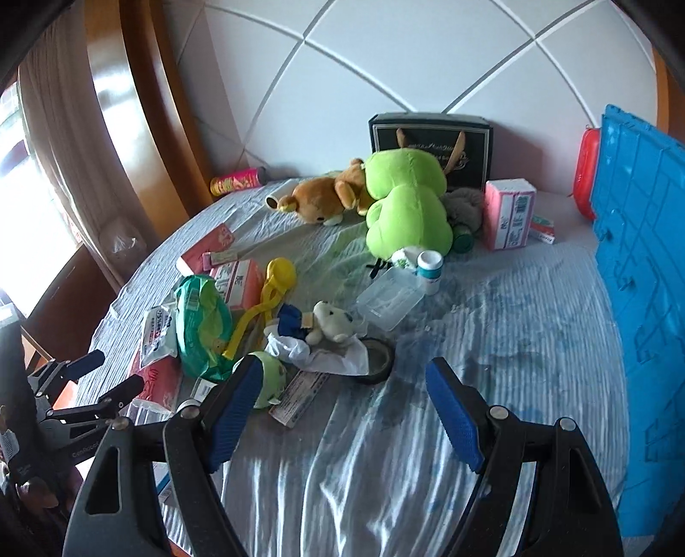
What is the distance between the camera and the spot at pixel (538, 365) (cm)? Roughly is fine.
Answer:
26 cm.
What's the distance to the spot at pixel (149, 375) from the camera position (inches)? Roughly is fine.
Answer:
11 in.
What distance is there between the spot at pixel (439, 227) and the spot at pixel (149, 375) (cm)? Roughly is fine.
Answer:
47 cm.
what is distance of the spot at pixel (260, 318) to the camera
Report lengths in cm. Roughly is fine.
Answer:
37 cm.
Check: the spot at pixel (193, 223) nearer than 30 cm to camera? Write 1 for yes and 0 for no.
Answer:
0
